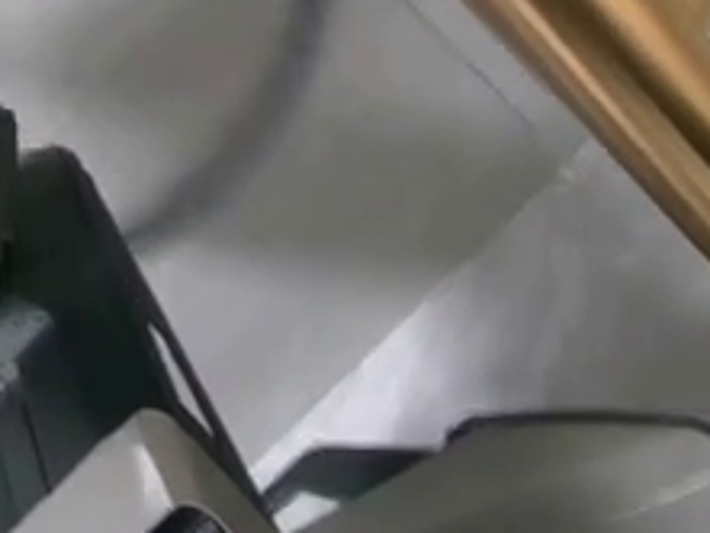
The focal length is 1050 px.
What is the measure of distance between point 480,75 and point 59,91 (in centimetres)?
30.3

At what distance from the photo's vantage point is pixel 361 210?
0.828m

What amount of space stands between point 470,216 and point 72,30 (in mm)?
368

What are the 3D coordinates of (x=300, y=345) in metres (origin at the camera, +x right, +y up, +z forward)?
(-0.048, -0.066, 0.923)

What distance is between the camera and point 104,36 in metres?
0.661

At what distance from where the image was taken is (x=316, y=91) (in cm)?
73.3

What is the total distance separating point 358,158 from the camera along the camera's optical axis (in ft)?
2.587

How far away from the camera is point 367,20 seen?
2.311 ft

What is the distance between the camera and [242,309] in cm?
87.1

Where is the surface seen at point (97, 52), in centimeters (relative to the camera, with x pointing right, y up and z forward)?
(-16.6, 13.8, 66.8)

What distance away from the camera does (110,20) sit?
653 mm

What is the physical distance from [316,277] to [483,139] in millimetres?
177

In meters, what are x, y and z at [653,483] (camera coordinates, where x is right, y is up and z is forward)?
(0.210, -0.151, 0.765)

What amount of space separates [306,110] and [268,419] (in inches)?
13.85

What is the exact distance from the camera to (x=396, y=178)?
0.818 meters

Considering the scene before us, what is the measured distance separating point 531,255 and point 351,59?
281 millimetres

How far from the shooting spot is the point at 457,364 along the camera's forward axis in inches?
37.15
